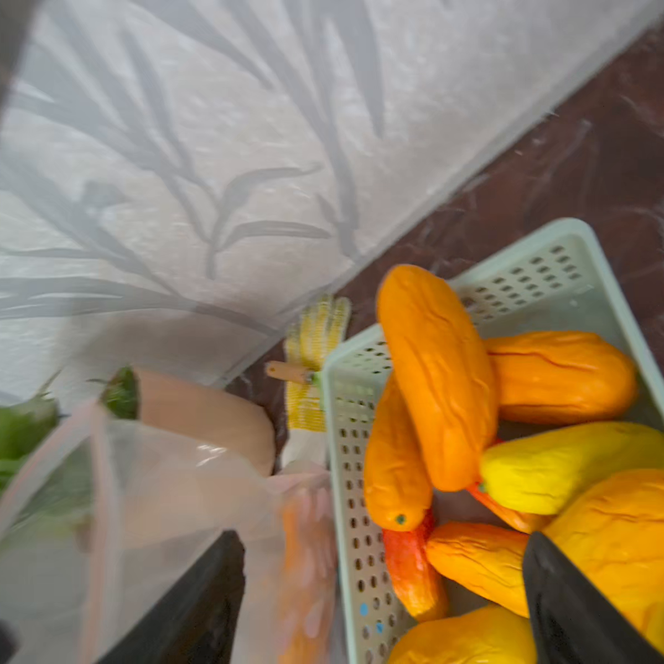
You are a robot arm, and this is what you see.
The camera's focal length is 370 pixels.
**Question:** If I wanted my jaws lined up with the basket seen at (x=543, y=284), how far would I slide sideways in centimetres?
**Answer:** 13 cm right

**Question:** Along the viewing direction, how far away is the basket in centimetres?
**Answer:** 30 cm

